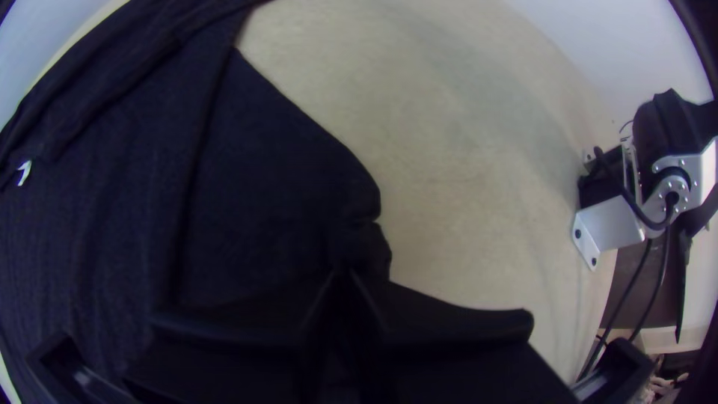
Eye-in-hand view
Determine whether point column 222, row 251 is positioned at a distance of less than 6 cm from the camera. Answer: No
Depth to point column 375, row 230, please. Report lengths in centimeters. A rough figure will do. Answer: Roughly 13 cm
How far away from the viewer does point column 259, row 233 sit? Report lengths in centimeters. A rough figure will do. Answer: Roughly 12 cm
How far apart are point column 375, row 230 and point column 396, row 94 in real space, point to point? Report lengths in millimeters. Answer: Roughly 89 mm
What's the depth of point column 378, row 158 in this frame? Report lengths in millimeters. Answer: Roughly 138 mm
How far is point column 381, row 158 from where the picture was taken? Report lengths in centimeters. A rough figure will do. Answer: Roughly 14 cm
